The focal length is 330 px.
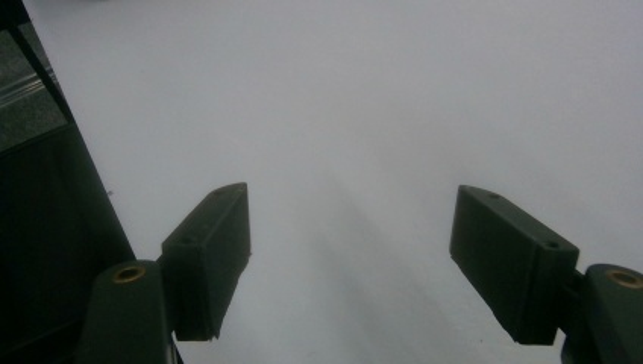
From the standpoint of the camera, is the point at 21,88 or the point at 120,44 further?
the point at 21,88

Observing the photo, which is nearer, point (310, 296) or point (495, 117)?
point (310, 296)

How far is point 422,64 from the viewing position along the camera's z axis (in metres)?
0.24

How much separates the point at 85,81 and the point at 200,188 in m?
0.14

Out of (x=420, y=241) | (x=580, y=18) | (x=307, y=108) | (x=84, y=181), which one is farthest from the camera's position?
(x=84, y=181)

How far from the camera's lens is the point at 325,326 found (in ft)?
0.53

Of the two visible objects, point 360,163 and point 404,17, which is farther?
point 404,17

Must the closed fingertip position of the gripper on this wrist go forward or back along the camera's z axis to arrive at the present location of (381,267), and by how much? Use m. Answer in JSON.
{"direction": "forward", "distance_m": 0.061}

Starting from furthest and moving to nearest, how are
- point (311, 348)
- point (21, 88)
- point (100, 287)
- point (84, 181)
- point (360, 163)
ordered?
point (21, 88)
point (84, 181)
point (360, 163)
point (311, 348)
point (100, 287)

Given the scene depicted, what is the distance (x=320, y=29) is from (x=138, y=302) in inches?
9.70

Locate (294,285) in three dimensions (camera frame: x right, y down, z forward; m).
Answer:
(-0.013, 0.054, 0.171)

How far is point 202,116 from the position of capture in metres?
0.22

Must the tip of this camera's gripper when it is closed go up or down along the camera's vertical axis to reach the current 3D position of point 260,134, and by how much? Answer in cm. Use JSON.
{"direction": "up", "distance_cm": 3.8}

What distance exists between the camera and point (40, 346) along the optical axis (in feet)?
0.74

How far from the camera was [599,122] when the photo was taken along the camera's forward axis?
0.21 m

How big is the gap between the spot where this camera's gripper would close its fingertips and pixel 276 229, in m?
0.08

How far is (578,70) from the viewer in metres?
0.23

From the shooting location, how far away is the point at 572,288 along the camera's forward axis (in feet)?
0.22

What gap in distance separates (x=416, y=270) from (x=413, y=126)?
0.09 metres

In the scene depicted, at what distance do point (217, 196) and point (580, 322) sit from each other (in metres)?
0.09

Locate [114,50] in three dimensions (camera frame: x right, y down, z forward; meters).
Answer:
(-0.161, -0.103, 0.256)

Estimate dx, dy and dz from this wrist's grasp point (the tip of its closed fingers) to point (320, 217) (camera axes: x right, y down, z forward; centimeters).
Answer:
(-0.9, 1.4, 7.5)

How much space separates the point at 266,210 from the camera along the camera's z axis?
0.19 metres

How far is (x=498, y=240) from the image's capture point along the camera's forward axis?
3.15 inches

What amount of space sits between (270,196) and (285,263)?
0.133 ft

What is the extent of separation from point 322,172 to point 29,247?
0.24m

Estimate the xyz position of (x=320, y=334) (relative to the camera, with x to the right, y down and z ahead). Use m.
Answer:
(0.000, 0.074, 0.161)
